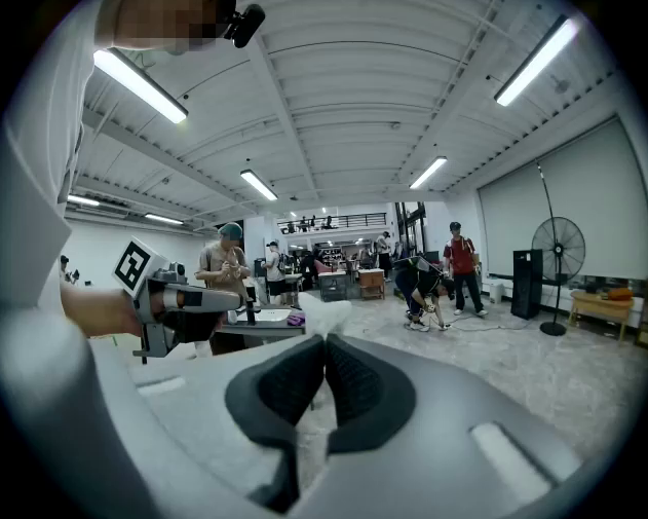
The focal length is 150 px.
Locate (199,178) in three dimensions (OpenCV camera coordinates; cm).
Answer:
(-228.8, -148.5, 219.8)

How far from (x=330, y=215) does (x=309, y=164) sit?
9.485 ft

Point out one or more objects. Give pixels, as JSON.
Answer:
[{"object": "small white tea bag", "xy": [320, 310]}]

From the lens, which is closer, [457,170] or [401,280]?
[401,280]

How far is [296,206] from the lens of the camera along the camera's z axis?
4.28 meters

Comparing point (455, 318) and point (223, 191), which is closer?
point (455, 318)

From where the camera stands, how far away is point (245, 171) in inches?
82.75

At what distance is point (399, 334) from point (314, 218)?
14.232 ft

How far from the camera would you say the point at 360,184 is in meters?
3.58

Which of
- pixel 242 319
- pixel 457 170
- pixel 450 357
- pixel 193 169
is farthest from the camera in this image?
pixel 457 170

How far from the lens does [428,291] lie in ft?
6.32

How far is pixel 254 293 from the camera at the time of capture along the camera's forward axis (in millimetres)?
3833

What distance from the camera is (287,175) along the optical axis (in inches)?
114.33

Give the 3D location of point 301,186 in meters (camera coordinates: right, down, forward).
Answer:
(-0.545, -1.750, 3.483)

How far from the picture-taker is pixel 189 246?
458.1cm

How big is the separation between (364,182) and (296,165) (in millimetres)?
1730

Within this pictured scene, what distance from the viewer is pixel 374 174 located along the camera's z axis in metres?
3.11

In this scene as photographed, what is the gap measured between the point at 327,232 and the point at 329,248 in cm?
56.3
